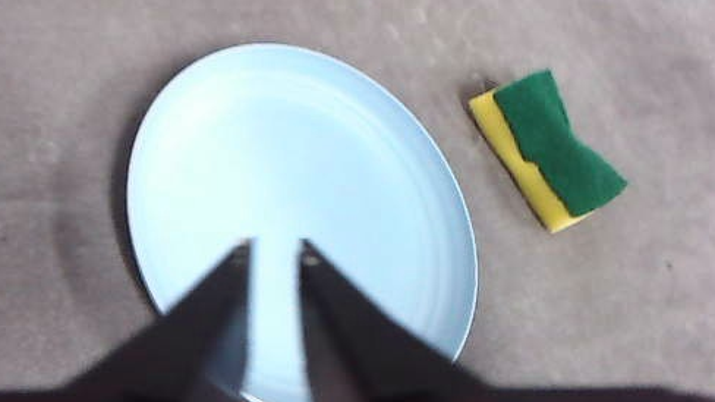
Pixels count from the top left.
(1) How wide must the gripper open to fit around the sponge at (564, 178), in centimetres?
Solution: 5 centimetres
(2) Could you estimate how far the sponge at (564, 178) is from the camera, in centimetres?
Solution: 43 centimetres
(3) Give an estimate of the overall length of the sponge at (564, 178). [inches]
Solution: 4 inches
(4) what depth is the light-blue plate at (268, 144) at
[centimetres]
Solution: 37 centimetres
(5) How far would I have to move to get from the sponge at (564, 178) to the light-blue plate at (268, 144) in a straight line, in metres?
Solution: 0.20 metres
